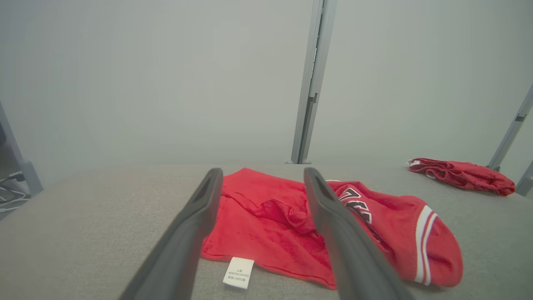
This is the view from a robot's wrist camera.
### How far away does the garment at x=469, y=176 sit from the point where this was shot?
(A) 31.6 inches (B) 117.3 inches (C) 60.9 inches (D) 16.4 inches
D

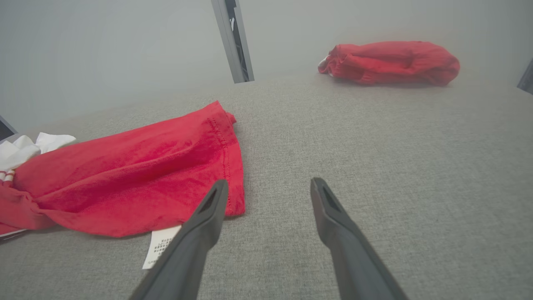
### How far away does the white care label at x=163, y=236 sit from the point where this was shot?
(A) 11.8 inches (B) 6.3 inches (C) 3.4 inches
B

